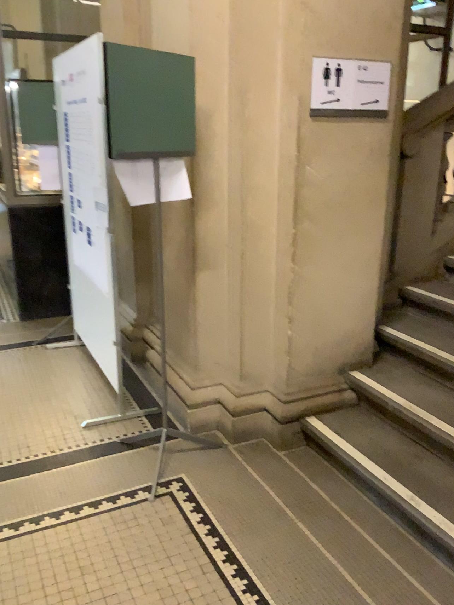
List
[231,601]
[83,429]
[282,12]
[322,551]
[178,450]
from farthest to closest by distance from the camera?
[83,429] > [178,450] > [282,12] > [322,551] > [231,601]

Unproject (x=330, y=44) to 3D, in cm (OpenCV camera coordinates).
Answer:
(44, -111, 244)

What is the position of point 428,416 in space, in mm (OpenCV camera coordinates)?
(893, 505, 2504)

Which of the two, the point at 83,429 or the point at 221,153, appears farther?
the point at 83,429

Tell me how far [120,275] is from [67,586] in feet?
4.65

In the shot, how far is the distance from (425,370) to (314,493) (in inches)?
36.8

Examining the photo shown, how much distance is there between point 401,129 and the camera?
3230mm

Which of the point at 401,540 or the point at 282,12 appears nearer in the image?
the point at 401,540

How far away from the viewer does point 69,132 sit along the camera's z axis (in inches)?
134

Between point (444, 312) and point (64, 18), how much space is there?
3.37 m

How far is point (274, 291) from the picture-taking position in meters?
2.83

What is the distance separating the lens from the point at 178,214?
2.74 m

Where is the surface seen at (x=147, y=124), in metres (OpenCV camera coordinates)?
(-0.32, -0.71, 2.26)

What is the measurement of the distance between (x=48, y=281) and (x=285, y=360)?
2.56 metres

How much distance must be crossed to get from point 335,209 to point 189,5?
1113 mm

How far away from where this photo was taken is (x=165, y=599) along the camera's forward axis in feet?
6.28

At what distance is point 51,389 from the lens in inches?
136

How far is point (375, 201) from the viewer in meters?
2.77

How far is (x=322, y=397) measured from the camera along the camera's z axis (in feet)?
9.52

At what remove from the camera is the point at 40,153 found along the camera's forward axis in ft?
14.5

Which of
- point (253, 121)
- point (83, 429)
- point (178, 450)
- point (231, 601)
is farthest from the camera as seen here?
point (83, 429)

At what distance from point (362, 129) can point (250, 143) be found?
518 mm

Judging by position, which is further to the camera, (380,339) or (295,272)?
(380,339)
